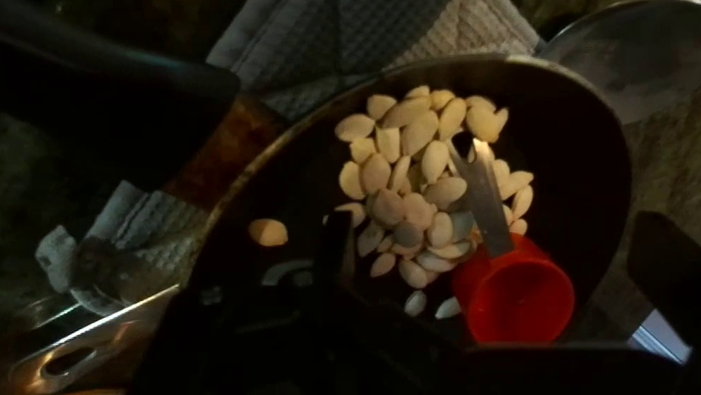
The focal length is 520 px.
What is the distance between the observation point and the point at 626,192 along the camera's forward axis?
0.23m

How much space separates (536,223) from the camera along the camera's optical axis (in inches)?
10.66

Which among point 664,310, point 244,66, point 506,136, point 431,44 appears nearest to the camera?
point 664,310

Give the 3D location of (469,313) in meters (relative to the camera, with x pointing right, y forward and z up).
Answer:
(0.060, 0.256, -0.058)

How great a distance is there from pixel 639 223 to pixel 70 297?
209 mm

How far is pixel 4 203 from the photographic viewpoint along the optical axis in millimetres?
190

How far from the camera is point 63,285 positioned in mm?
201

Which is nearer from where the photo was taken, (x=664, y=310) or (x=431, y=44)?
(x=664, y=310)

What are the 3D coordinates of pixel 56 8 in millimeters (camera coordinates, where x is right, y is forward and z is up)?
(-88, 162, 57)

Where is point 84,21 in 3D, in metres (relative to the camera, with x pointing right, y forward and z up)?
(-0.082, 0.165, 0.055)

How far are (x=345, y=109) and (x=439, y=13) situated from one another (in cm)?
5.4

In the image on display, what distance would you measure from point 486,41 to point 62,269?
186 mm

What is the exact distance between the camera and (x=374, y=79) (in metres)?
0.18

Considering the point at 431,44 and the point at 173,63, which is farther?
the point at 431,44

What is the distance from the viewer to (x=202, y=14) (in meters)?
0.17

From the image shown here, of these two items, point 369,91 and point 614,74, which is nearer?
point 369,91

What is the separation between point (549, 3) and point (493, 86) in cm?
6.4

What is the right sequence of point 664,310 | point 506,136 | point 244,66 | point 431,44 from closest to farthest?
point 664,310, point 244,66, point 431,44, point 506,136

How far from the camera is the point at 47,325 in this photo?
220 millimetres

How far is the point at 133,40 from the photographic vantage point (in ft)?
0.57

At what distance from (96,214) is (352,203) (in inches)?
3.85

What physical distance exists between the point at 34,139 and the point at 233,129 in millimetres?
77

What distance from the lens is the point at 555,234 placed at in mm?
268
